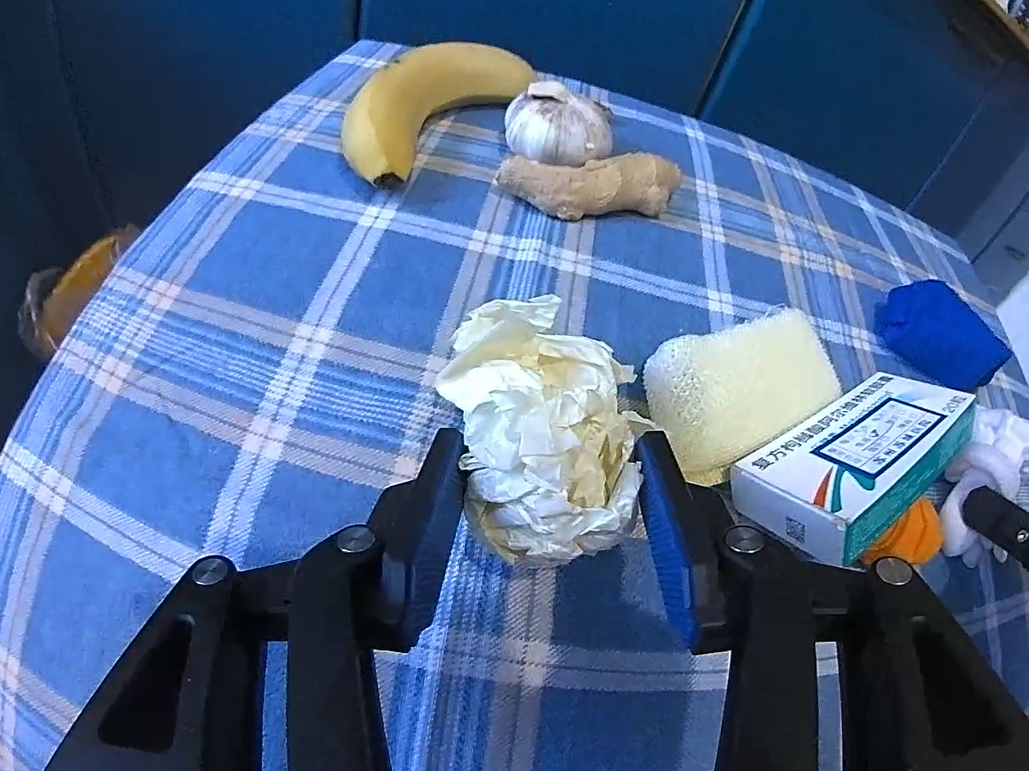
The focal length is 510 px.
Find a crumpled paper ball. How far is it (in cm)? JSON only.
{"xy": [548, 433], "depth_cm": 10.7}
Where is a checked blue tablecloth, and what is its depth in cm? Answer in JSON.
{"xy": [257, 342], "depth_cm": 15.0}
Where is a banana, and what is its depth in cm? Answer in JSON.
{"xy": [421, 97], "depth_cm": 23.1}
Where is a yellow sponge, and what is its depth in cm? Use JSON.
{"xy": [740, 383], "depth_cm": 16.2}
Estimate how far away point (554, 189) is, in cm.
21.9
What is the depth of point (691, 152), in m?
0.295
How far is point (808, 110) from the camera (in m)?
0.542
